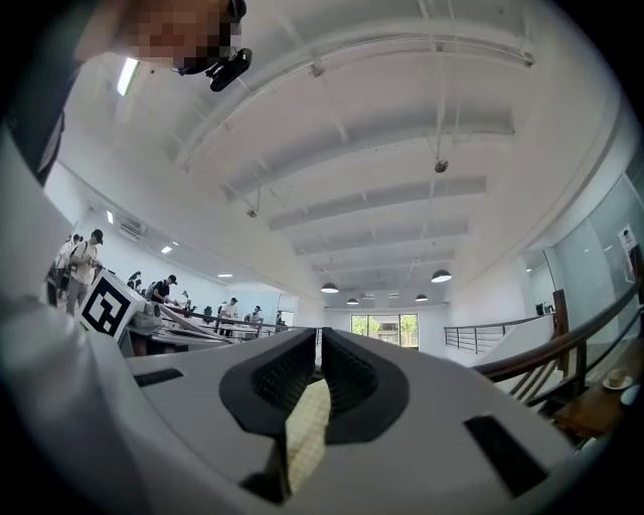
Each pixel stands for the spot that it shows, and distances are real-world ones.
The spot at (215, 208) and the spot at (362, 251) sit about 14.9 ft from each other.
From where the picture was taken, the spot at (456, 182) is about 8.0 ft away.
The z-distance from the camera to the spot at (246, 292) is 19.1 ft.
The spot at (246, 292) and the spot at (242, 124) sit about 18.7 ft from each other.
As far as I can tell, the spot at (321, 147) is 7.5 ft from the camera.
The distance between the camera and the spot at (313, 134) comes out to 6.7 ft.
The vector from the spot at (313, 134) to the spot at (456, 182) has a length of 10.0 ft.
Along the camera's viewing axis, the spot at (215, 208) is 10.2 ft out.
